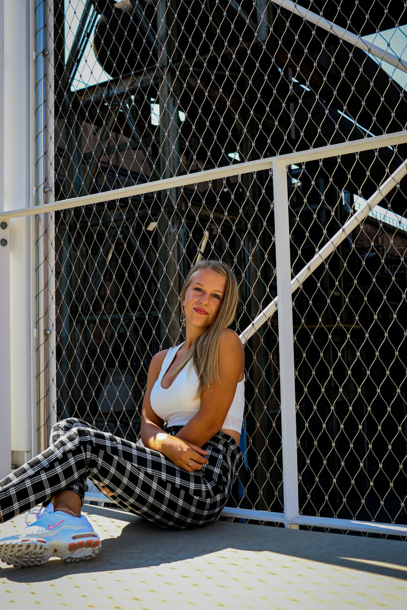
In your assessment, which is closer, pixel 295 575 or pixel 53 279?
pixel 295 575

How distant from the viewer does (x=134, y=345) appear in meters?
5.71

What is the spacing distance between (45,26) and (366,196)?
503cm

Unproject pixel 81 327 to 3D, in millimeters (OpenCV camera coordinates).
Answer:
(-1154, 215, 6205)

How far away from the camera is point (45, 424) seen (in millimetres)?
2722

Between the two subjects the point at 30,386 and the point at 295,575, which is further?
the point at 30,386

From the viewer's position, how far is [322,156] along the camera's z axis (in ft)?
6.62

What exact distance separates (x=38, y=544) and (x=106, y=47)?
15.7 ft

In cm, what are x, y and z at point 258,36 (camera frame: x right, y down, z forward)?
(41, -202, 492)

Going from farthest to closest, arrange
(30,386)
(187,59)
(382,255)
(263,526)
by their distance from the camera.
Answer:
(382,255), (187,59), (30,386), (263,526)

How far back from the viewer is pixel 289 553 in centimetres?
169

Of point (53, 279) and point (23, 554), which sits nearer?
point (23, 554)

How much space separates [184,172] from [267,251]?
3.49 ft

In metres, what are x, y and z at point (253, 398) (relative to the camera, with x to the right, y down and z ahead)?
(0.39, 0.74, 5.21)

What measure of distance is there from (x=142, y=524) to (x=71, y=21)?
354 cm

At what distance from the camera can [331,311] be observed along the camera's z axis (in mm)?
7238

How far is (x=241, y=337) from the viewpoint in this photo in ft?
8.01

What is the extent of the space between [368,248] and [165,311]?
401 cm

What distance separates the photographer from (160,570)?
1.55 meters

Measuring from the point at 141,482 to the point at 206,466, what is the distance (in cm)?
23

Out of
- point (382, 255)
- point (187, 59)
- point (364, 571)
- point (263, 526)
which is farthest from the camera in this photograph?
point (382, 255)

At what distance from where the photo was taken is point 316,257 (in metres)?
2.40

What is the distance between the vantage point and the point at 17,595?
4.58 feet
